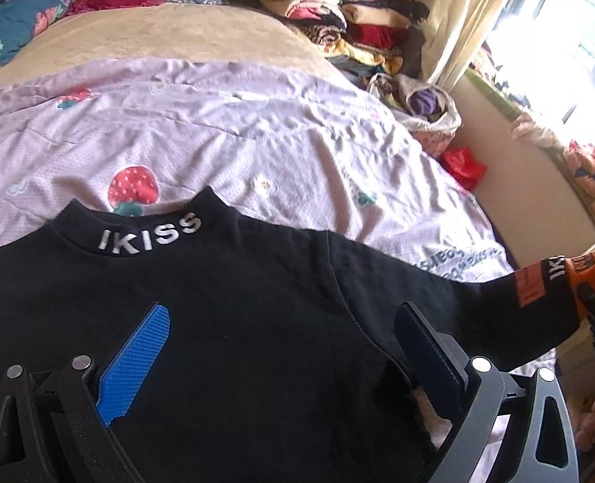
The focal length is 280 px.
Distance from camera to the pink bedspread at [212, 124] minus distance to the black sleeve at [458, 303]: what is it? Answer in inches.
2.1
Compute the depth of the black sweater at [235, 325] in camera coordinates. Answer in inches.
7.8
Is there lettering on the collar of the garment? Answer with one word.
Yes
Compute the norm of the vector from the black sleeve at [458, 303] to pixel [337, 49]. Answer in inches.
55.6
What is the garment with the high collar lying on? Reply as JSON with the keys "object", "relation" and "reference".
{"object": "garment", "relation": "on", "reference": "bed"}
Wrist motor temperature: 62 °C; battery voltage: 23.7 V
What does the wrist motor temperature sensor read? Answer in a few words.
62 °C
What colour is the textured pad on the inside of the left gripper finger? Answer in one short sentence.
The textured pad is blue.
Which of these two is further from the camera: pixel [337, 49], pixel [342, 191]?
pixel [337, 49]
